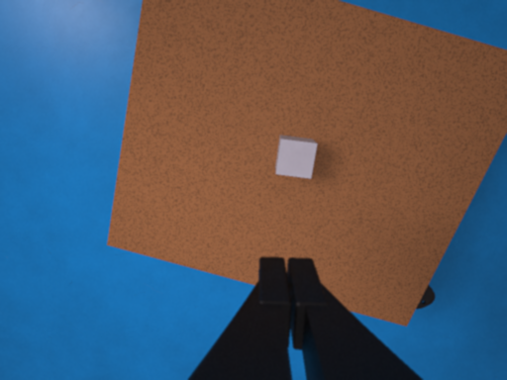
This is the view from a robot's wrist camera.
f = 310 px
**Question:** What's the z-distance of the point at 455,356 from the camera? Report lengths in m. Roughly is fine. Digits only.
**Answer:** 0.32

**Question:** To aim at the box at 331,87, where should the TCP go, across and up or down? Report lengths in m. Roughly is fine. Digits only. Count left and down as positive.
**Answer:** [-0.04, -0.07]

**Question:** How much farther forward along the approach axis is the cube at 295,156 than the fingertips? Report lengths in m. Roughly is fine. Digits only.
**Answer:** 0.09

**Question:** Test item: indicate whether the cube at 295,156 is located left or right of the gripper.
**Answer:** right

